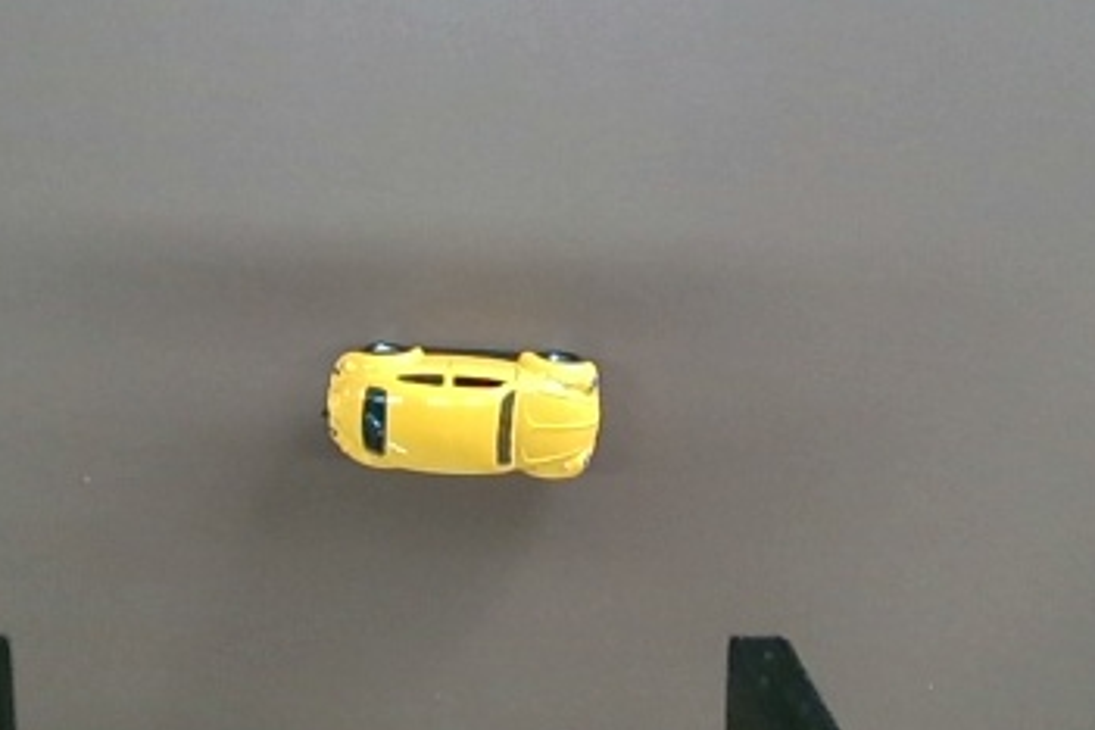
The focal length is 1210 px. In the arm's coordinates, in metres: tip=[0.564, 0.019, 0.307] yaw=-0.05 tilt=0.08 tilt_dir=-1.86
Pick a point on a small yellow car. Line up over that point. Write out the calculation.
Small yellow car: at (463, 413)
Where the gripper would land: (439, 228)
Offset right in the image ≈ 0.009 m
Offset up in the image ≈ -0.062 m
Image right, in the arm's axes = (cos(yaw), sin(yaw)) = (cos(-0.05), sin(-0.05)) = (0.999, -0.050)
Image up, in the arm's axes = (-sin(yaw), cos(yaw)) = (0.050, 0.999)
Move = offset right × image right + offset up × image up = 0.009 × (0.999, -0.050) + (-0.062) × (0.050, 0.999) = (0.006, -0.062) m
Goal = tip + move = (0.564, 0.019) + (0.006, -0.062) = (0.570, -0.043) m
Length of the move = √(0.006² + (-0.062)²) = 0.062 m
Lined up already (within 0.02 m)? 0.062 ≥ 0.02, so no
